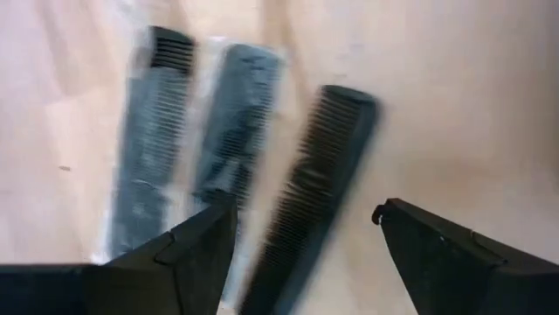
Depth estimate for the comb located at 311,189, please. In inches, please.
Close to 5.9 inches.
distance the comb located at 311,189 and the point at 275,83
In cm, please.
Roughly 6.0 centimetres.
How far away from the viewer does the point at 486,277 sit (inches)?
2.2 inches.
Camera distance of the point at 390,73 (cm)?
13.3 centimetres from the camera.
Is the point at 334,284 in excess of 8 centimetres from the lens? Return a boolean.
True
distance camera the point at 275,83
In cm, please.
Approximately 14.9 centimetres.
